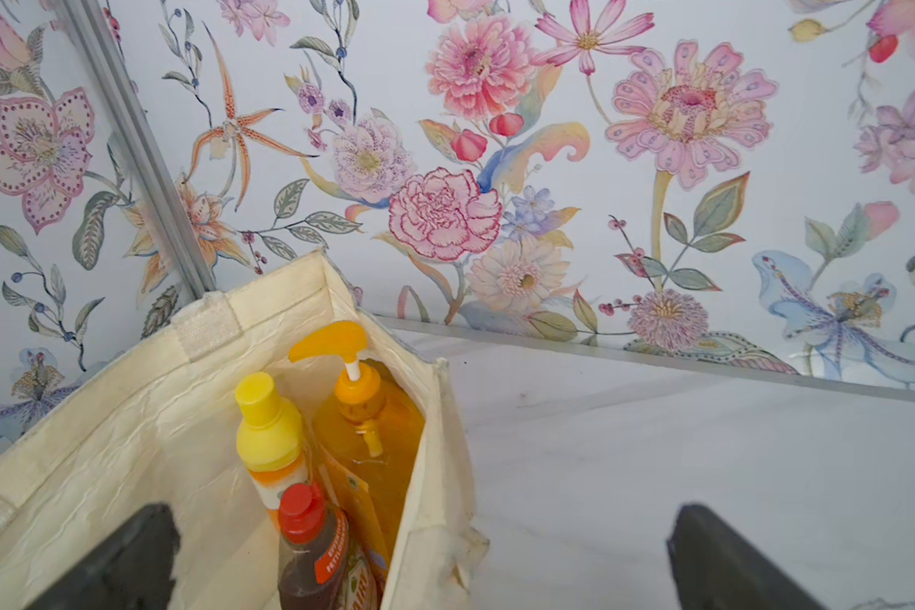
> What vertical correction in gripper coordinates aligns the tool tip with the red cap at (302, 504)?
7.8in down.
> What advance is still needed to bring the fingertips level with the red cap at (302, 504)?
About 6.3in.
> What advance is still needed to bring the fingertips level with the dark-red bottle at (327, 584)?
About 5.8in.
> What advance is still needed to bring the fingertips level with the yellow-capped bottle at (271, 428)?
About 8.3in.
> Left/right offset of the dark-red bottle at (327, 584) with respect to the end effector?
2.5in to the left.
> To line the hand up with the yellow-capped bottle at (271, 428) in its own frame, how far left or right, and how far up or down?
4.3in to the left; 7.3in down.
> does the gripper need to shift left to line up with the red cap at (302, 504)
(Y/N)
Y.
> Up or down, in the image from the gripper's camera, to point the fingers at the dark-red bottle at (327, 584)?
Down.
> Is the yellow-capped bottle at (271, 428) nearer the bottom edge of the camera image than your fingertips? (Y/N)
N.
